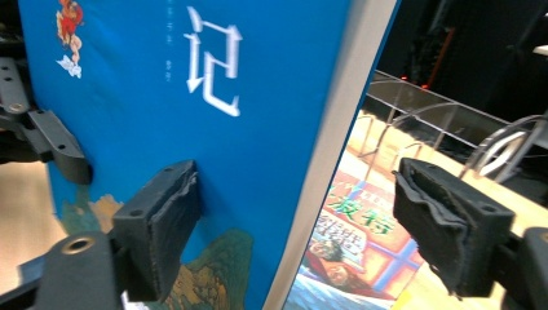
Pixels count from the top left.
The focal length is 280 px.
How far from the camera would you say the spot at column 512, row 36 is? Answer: 131.8 cm
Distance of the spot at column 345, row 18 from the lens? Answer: 6.3 cm
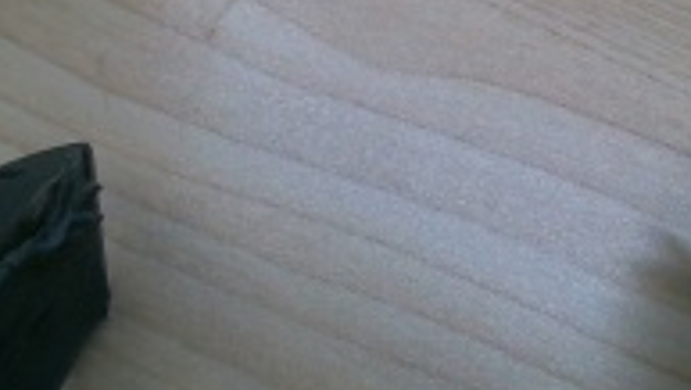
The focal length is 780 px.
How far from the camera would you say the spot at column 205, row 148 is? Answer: 11.2 cm
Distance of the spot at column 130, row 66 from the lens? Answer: 11.7 cm
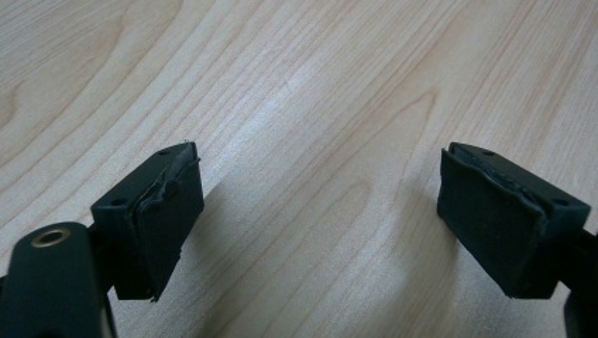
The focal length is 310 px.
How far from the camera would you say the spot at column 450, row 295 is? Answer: 9.0 cm
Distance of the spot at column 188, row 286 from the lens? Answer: 9.1 cm
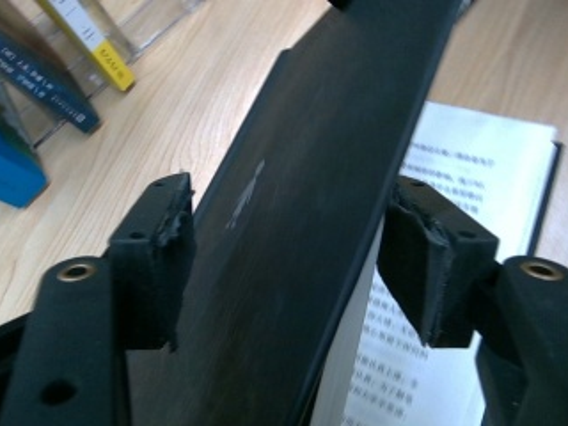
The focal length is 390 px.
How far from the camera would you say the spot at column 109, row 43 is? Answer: 25.3 cm
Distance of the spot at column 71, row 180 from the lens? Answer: 26.6 cm
